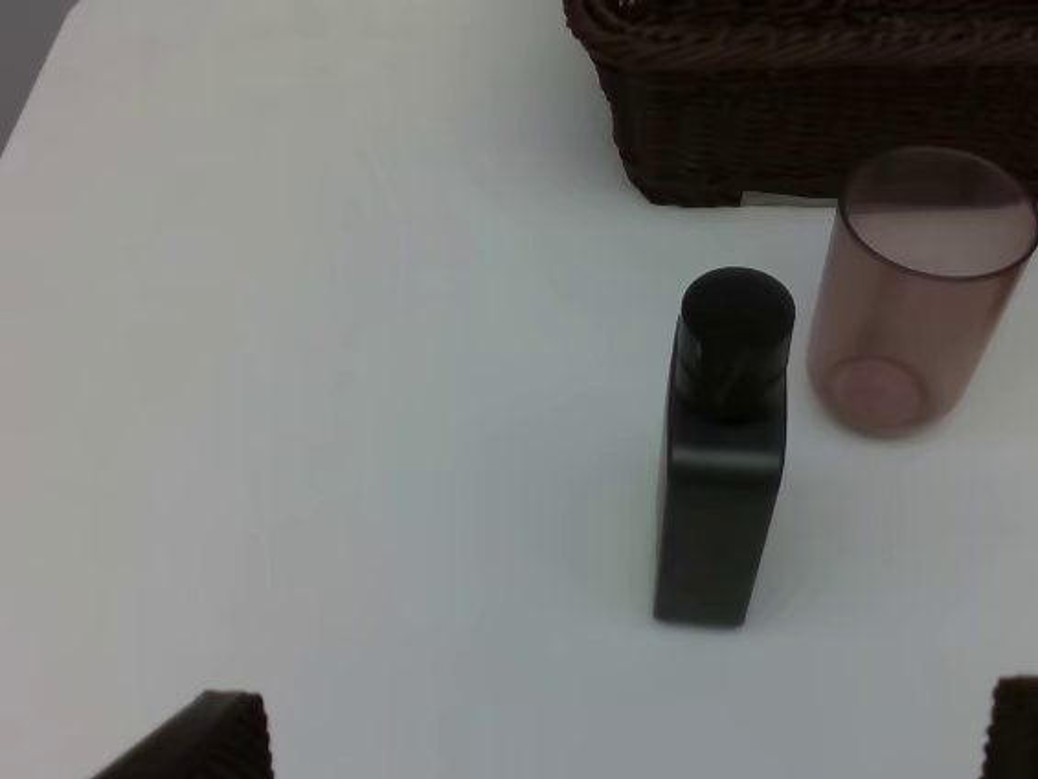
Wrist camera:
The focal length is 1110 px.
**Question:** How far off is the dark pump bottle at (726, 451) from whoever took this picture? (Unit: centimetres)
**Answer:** About 31.3 cm

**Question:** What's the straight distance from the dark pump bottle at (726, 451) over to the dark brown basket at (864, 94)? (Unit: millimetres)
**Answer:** About 205 mm

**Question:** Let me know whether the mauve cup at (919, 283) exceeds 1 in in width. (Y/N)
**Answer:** Y

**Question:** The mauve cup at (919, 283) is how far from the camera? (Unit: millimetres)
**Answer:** About 361 mm

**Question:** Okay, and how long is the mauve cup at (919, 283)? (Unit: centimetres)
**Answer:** About 10.8 cm

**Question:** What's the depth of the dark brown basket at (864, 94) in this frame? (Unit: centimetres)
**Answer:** About 44.5 cm

